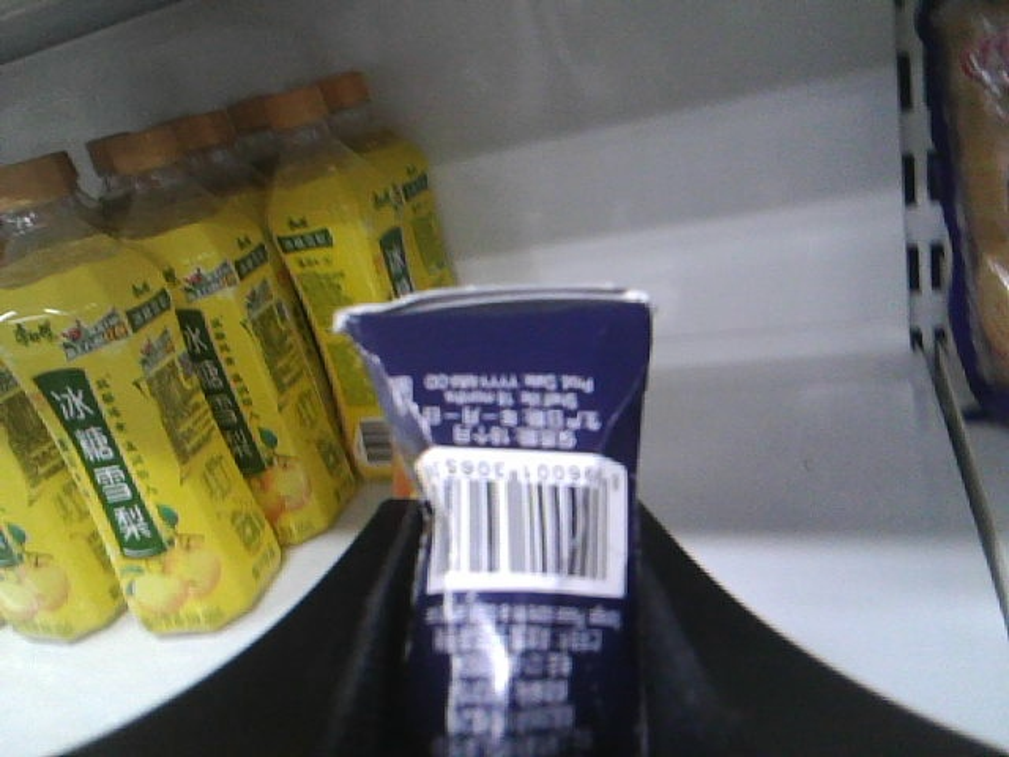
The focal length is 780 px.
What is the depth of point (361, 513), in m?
0.426
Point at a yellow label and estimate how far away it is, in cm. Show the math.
Location: (92, 350)
Edges: (51, 248), (215, 627)
Apparent size = sqrt((215 - 51)**2 + (627 - 248)**2) = 413 px
Real size ~ 17.8 cm
Distance = focal length * real size / apparent size = 780 * 17.8 / 413 = 33.6 cm
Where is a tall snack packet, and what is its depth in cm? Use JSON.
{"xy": [510, 390], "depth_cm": 9.3}
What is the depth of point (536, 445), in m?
0.091
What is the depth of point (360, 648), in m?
0.075
